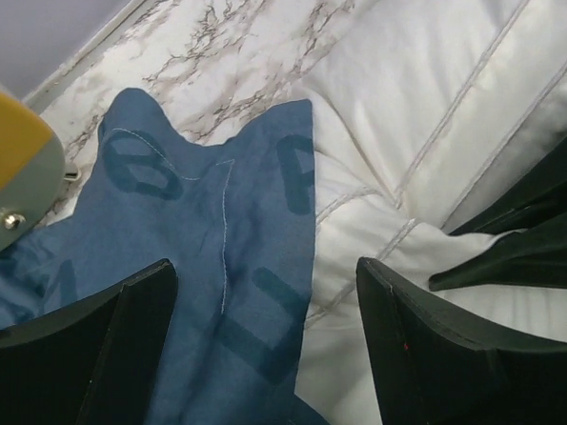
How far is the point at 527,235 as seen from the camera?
15.2 cm

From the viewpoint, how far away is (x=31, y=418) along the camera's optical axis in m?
0.064

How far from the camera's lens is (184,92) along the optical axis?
1.706 ft

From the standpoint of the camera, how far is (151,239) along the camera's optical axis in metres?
0.176

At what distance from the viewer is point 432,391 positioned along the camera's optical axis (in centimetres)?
7.8

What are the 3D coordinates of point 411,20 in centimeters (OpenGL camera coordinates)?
(6.9, 10.4, -20.3)

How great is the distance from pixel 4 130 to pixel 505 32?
0.423 metres

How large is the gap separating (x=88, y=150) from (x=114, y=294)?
0.479 metres

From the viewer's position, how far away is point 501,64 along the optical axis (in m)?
0.181

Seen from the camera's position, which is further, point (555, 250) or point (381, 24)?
point (381, 24)

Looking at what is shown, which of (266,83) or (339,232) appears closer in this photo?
(339,232)

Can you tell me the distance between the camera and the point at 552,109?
170mm

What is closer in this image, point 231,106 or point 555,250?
point 555,250

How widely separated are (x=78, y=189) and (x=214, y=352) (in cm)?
44.1

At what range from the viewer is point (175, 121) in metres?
0.512

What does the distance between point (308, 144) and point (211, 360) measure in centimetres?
11.7

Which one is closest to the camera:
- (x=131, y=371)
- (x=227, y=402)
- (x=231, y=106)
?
(x=131, y=371)

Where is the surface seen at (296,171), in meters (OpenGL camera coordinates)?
(0.007, 0.020, -0.185)

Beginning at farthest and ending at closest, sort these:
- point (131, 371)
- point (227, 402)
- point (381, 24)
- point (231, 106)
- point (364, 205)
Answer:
point (231, 106), point (381, 24), point (364, 205), point (227, 402), point (131, 371)

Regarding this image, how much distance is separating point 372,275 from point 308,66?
17.58 inches

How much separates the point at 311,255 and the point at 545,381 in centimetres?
11.2

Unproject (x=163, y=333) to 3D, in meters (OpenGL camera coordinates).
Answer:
(-0.043, -0.044, -0.132)

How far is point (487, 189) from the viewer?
0.181 meters
